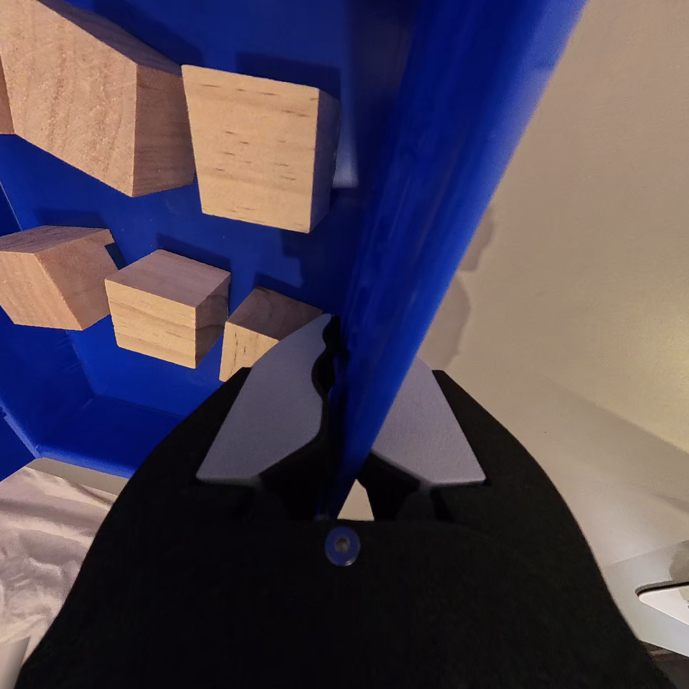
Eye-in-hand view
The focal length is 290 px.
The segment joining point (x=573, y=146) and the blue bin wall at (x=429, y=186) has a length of 4.0 inches.
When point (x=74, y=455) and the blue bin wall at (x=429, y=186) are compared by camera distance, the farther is point (x=74, y=455).
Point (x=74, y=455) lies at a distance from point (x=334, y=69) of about 10.7 inches.
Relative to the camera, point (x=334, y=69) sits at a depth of 3.9 inches.
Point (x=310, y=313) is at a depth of 5.9 inches.
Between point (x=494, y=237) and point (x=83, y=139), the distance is 6.2 inches.
